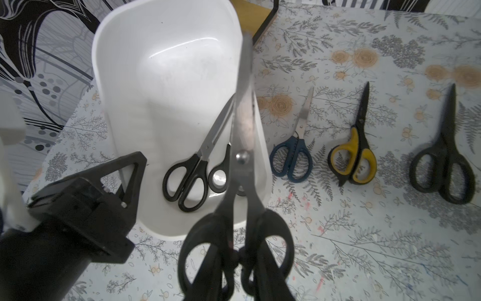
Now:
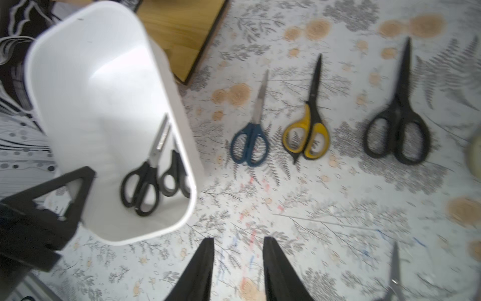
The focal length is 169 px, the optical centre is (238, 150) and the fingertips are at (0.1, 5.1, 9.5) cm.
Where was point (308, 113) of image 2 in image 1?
[356, 137]
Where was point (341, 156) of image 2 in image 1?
[386, 185]
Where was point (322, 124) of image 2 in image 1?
[370, 150]
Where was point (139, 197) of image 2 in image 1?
[184, 191]
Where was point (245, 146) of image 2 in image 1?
[287, 159]
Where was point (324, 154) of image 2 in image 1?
[370, 180]
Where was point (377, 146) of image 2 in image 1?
[422, 180]
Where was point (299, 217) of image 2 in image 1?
[340, 241]
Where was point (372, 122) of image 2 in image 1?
[418, 156]
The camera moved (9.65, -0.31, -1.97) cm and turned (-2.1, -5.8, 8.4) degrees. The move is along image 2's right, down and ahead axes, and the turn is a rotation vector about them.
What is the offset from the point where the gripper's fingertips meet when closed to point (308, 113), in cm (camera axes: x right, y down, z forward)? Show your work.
In image 1: (356, 137)
Lens distortion: small
Corrected for the turn = (356, 137) rotated by (2.1, 5.8, -8.4) degrees = (380, 110)
Parallax in x = 380 - 308 = 72 px
Pixels from centre = 380 - 238 = 142 px
Depth = (focal length * move right - pixels from centre * move ahead) / parallax = (169 * 9.65 - 142 * (-1.97)) / 72 = (1630.85 - (-279.74)) / 72 = 1910.59 / 72 = 26.5 cm
Right of the camera: about 11.1 cm
Down from the camera: about -5.5 cm
Offset = (right, down, depth) - fingertips = (11.1, -5.5, 26.5) - (0.1, 5.1, 9.5) = (11.0, -10.6, 17.0) cm
Would the fingertips close on that exact spot? no
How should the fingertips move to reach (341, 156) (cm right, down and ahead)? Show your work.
In image 1: (386, 185)
Lens distortion: small
Corrected for the turn = (386, 185) rotated by (2.1, 5.8, -8.4) degrees = (422, 156)
Parallax in x = 422 - 341 = 81 px
Pixels from centre = 422 - 238 = 184 px
Depth = (focal length * move right - pixels from centre * move ahead) / parallax = (169 * 9.65 - 184 * (-1.97)) / 81 = (1630.85 - (-362.48)) / 81 = 1993.33 / 81 = 24.6 cm
Right of the camera: about 15.2 cm
Down from the camera: about 0.9 cm
Offset = (right, down, depth) - fingertips = (15.2, 0.9, 24.6) - (0.1, 5.1, 9.5) = (15.1, -4.2, 15.1) cm
Would the fingertips close on that exact spot? no
